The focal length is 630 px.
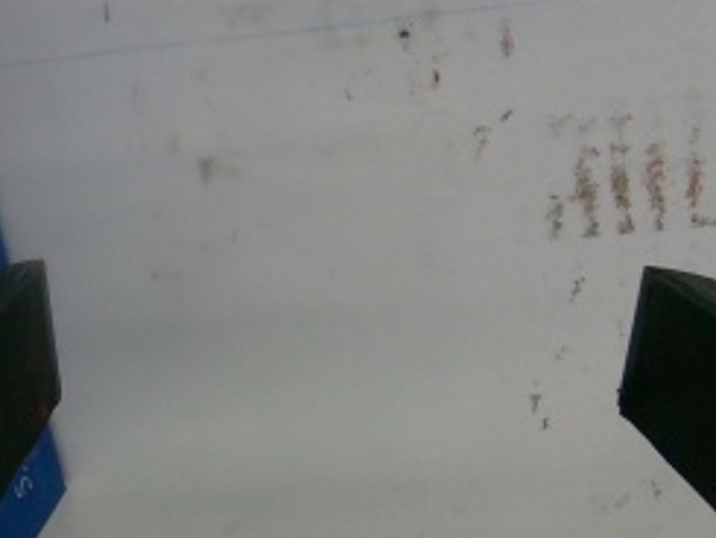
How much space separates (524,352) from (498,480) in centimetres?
5.4

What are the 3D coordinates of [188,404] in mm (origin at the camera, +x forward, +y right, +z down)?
(233, -64, 51)

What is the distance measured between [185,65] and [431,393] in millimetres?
144

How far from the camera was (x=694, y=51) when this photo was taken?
0.210 m

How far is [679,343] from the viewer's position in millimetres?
88

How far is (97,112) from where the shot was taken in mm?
199

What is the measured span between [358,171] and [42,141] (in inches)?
4.21

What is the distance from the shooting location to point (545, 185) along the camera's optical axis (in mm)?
219

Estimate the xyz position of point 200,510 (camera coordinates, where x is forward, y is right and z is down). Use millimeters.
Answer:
(248, -63, 96)

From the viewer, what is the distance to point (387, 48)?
201mm

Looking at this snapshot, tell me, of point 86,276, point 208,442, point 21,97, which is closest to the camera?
point 21,97

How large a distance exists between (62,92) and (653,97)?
0.191 meters

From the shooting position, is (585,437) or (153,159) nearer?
(153,159)

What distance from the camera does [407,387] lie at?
0.781 ft

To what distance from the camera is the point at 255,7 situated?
0.194 metres

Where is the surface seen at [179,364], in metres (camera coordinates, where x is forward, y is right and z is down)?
(0.228, -0.066, 0.035)

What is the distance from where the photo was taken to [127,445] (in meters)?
0.237

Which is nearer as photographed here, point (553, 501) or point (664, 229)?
point (664, 229)

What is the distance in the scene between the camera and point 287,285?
0.222m

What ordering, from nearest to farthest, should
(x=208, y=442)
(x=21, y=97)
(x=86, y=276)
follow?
(x=21, y=97), (x=86, y=276), (x=208, y=442)

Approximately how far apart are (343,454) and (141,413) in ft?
0.256

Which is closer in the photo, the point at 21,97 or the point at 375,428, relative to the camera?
the point at 21,97

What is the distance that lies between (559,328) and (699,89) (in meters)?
0.089
